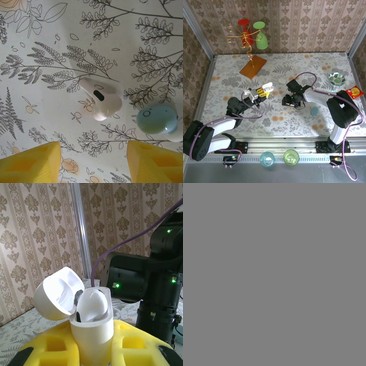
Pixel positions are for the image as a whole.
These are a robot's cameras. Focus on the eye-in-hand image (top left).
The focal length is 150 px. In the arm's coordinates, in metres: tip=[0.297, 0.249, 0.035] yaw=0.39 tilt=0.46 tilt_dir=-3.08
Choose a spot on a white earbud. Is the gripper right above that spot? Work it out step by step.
White earbud: pixel (102, 99)
Spot straight below the gripper: (105, 131)
Offset right in the picture ≈ 0.002 m
Offset up in the picture ≈ 0.032 m
Picture right, in the arm's axes = (cos(yaw), sin(yaw)) = (cos(0.39), sin(0.39)) = (0.925, 0.380)
Picture up, in the arm's axes = (-sin(yaw), cos(yaw)) = (-0.380, 0.925)
Move = offset right · picture right + offset up · picture up = 0.002 · (0.925, 0.380) + 0.032 · (-0.380, 0.925) = (-0.010, 0.030) m
Target = tip + move = (0.297, 0.249) + (-0.010, 0.030) = (0.287, 0.279) m
Distance to move = √((-0.010)² + 0.030²) = 0.032 m
Lined up (within 0.02 m)? 0.032 ≥ 0.02, so no
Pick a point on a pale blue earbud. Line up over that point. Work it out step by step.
Pale blue earbud: pixel (157, 119)
Spot straight below the gripper: (105, 131)
Offset right in the picture ≈ 0.034 m
Offset up in the picture ≈ 0.022 m
Picture right, in the arm's axes = (cos(yaw), sin(yaw)) = (cos(0.39), sin(0.39)) = (0.925, 0.380)
Picture up, in the arm's axes = (-sin(yaw), cos(yaw)) = (-0.380, 0.925)
Move = offset right · picture right + offset up · picture up = 0.034 · (0.925, 0.380) + 0.022 · (-0.380, 0.925) = (0.023, 0.033) m
Target = tip + move = (0.297, 0.249) + (0.023, 0.033) = (0.320, 0.282) m
Distance to move = √(0.023² + 0.033²) = 0.040 m
Already lined up (within 0.02 m)? 0.040 ≥ 0.02, so no
